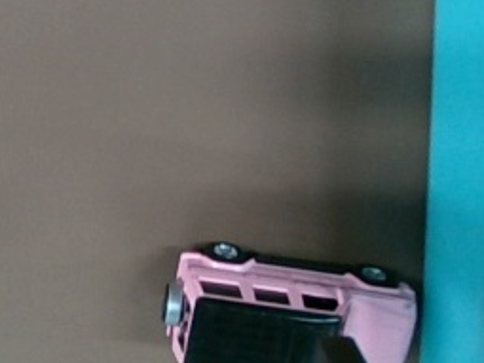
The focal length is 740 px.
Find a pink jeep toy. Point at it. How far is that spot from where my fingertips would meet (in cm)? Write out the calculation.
Where the fingertips would meet: at (105, 348), depth ≈ 16.4 cm
Pink jeep toy: at (245, 314), depth ≈ 31.3 cm
Ahead = object depth - fingertip depth = 31.3 - 16.4 = 14.9 cm
Right of the fingertips ≈ 5.0 cm
Down from the fingertips ≈ 4.0 cm
Distance = √(ahead² + right² + down²) = √(14.9² + 5.0² + 4.0²) = 16.2 cm
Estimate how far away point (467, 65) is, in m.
0.30
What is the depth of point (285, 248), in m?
0.36
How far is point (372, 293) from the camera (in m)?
0.33
